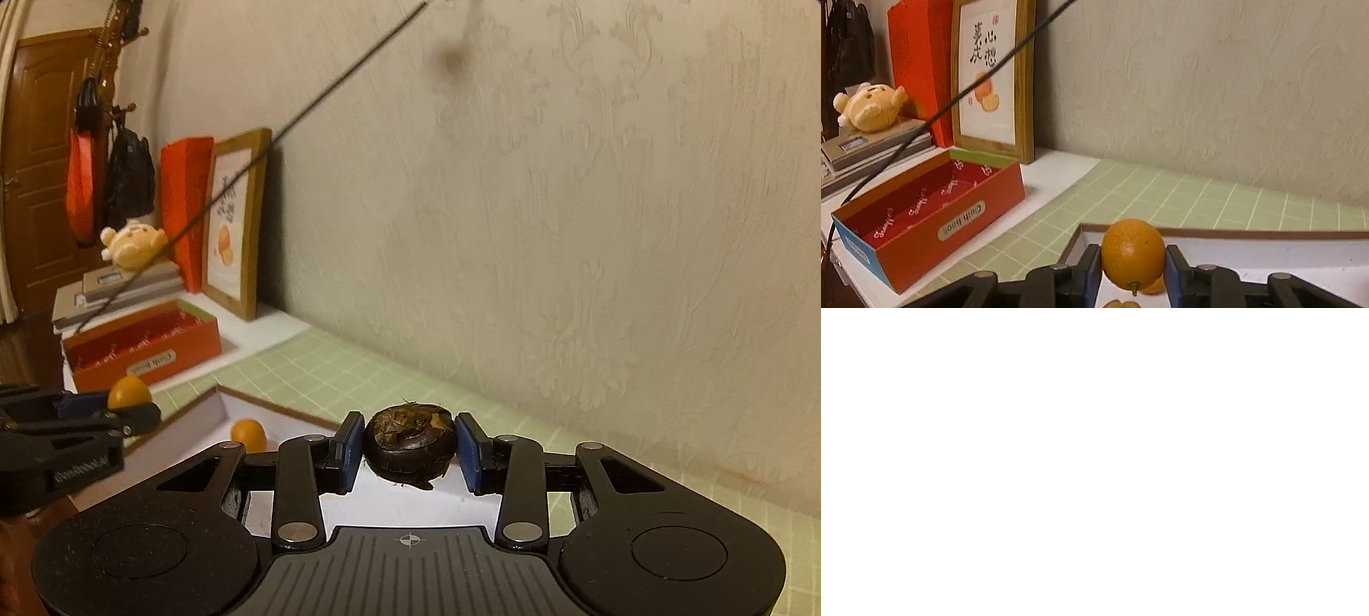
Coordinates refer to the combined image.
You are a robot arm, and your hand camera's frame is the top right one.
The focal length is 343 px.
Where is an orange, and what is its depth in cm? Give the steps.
Location: (1133, 260)
Opposite edges: (1133, 218), (1133, 292)
Size in pixels = 292 - 218 = 74 px
True size ~ 3.3 cm
Depth = focal length * true size / size in pixels = 343 * 3.3 / 74 = 15.3 cm
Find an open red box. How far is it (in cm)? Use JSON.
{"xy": [931, 223], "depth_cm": 32.2}
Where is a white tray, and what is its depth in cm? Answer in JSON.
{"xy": [1326, 264], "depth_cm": 30.3}
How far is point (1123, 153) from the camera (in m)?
0.591
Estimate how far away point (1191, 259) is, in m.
0.323
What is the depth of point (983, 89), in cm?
60.8
